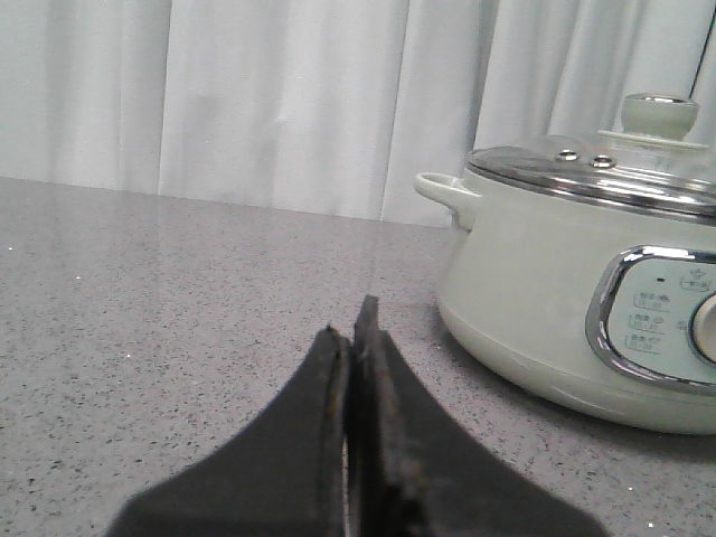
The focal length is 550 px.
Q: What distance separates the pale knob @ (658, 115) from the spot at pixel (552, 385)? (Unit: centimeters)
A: Best guess: 18.9 cm.
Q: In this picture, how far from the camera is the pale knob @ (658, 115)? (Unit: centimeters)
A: It's about 35.9 cm away.
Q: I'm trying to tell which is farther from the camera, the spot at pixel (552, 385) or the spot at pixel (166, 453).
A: It would be the spot at pixel (552, 385).
